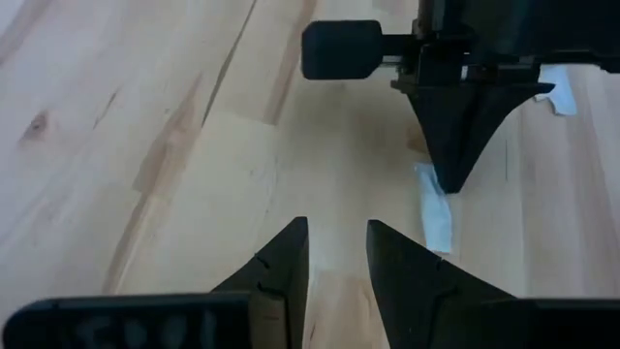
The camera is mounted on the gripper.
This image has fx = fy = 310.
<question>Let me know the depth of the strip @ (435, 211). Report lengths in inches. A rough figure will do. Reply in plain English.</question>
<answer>It's roughly 8 inches from the lens.</answer>
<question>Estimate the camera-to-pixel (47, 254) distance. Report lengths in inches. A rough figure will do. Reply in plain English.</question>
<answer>6 inches from the camera.</answer>
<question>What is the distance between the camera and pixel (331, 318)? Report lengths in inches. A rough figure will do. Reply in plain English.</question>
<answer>The depth is 7 inches.</answer>
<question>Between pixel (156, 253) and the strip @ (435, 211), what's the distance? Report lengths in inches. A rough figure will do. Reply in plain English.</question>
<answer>They're about 7 inches apart.</answer>
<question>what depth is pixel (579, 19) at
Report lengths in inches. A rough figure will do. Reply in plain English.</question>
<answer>The camera is 5 inches from pixel (579, 19).</answer>
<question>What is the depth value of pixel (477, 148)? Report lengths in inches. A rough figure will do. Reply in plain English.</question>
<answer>I'd estimate 7 inches.</answer>
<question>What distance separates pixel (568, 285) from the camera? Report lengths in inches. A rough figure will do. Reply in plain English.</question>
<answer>I'd estimate 8 inches.</answer>
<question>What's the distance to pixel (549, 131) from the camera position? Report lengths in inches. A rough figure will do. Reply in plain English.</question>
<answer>10 inches, roughly.</answer>
